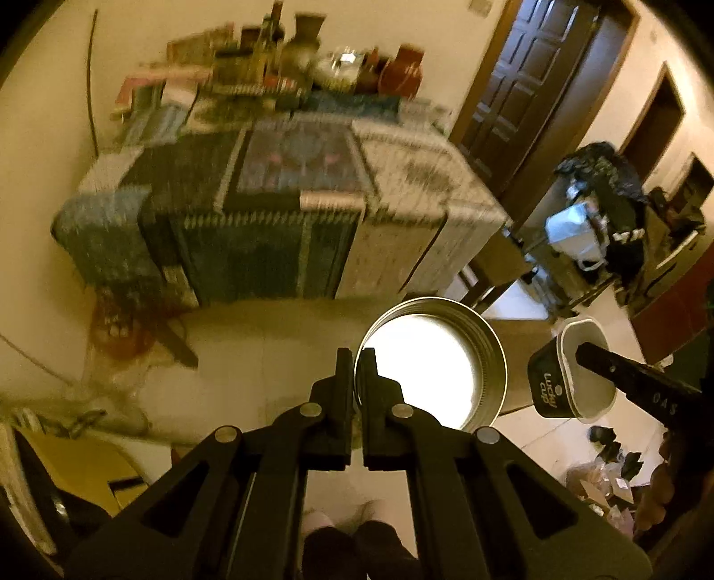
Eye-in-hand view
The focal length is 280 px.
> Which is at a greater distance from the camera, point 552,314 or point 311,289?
Point 552,314.
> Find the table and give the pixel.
268,201
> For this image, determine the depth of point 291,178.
34.5 cm.
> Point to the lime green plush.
I don't see any lime green plush in this image.
